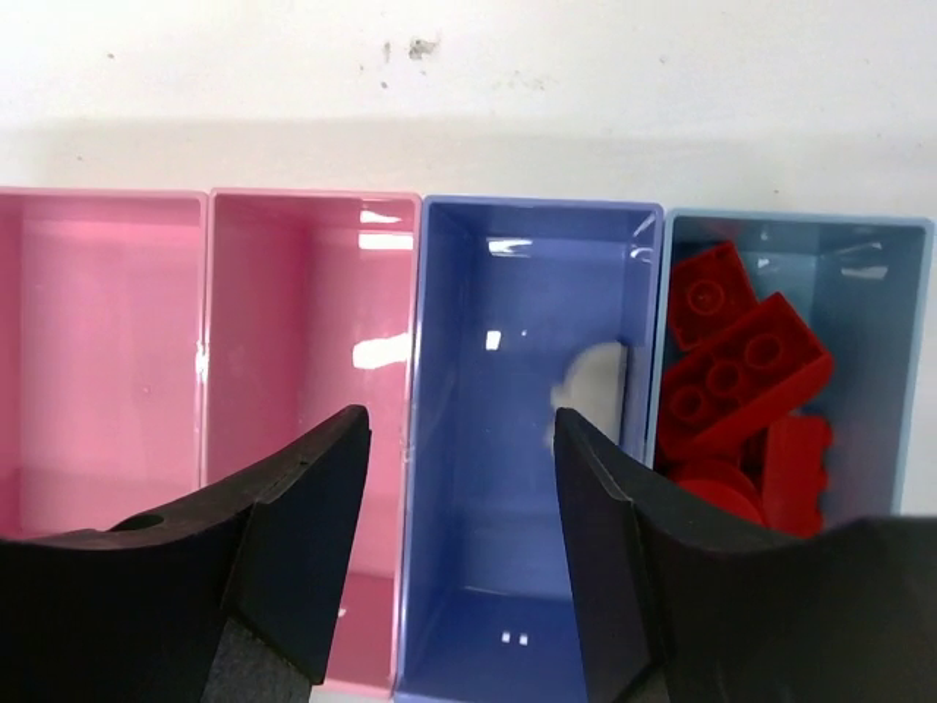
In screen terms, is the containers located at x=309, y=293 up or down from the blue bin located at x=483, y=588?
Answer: Up.
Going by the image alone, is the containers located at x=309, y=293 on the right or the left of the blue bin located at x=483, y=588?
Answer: Left.
